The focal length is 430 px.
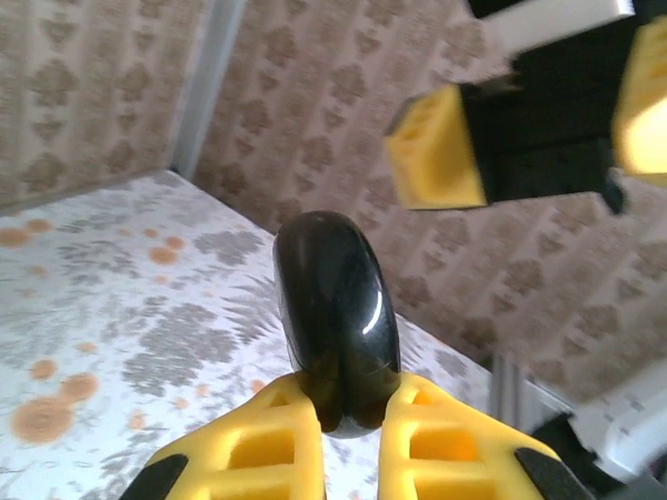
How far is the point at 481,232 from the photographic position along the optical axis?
2.395 ft

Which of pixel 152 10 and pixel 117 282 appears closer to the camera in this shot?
pixel 117 282

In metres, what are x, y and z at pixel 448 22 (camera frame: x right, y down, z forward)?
(0.174, -0.344, 0.643)

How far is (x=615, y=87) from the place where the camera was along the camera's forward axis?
0.561ft

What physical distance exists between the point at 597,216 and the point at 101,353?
2.312 feet

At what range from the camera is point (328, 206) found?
0.821 metres

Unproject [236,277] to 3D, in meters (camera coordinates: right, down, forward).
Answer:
(-0.149, 0.042, 0.669)

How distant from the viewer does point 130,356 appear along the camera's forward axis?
482mm

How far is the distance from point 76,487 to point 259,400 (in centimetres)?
38.6

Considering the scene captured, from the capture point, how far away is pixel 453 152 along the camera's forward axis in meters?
0.185

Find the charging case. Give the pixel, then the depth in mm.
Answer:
(336,321), 74 mm

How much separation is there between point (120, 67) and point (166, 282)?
339mm

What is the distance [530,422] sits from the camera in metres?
0.676

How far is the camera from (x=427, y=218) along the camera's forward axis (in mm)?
758

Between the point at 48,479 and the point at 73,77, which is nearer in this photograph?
the point at 48,479

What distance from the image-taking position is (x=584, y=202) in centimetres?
65.6

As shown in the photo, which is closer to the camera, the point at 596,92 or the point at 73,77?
the point at 596,92

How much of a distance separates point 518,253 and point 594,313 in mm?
159
